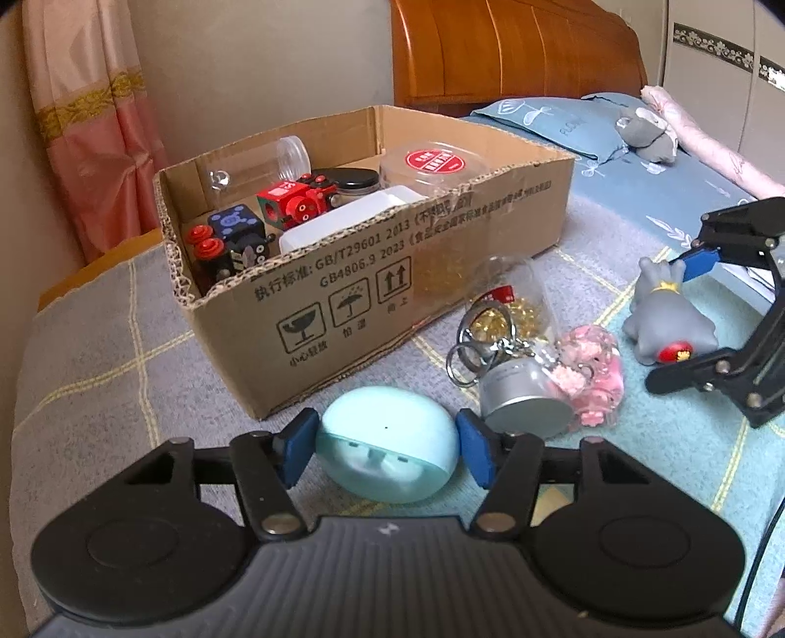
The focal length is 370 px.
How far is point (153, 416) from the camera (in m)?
0.168
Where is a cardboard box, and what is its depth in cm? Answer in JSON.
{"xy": [372, 276], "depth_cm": 15.7}
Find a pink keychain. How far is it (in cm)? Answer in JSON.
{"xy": [593, 373], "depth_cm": 14.0}
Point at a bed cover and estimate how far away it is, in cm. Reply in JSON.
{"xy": [98, 354], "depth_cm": 19.8}
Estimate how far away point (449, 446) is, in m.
0.126
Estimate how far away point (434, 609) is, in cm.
4.1
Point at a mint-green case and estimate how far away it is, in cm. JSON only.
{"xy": [388, 452], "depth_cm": 12.1}
